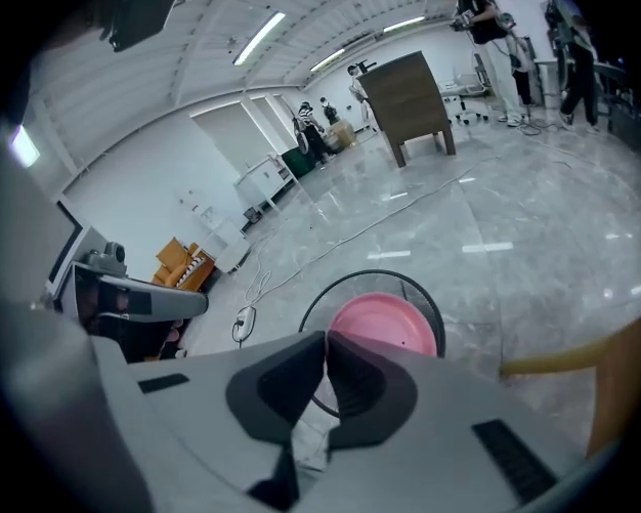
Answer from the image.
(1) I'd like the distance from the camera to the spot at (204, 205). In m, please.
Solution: Its depth is about 2.110 meters.
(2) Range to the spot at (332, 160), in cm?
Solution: I'd estimate 274.9 centimeters.
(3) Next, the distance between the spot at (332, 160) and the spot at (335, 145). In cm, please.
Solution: Roughly 50.2 centimeters in a straight line.
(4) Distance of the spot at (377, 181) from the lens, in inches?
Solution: It's 42.7 inches away.
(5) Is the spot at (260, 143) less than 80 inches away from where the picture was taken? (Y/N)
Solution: N
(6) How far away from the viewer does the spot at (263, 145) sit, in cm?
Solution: Approximately 293.3 centimeters.
